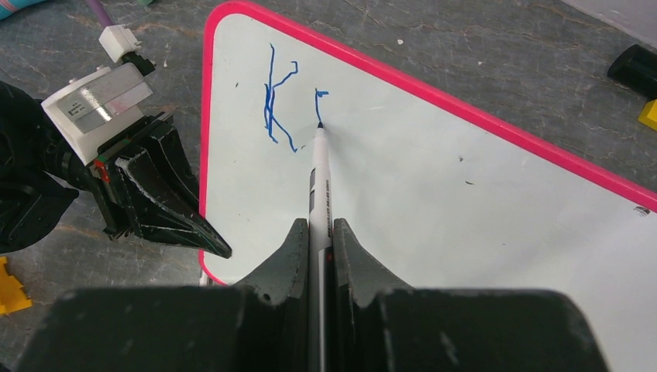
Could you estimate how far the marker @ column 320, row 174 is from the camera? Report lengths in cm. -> ~15 centimetres
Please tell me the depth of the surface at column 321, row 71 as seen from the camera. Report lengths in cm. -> ~17 centimetres
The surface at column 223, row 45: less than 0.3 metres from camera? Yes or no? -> yes
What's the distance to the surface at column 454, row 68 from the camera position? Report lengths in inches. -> ~16 inches
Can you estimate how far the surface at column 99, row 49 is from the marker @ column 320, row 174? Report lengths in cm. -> ~42 centimetres
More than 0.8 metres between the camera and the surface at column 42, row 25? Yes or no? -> no
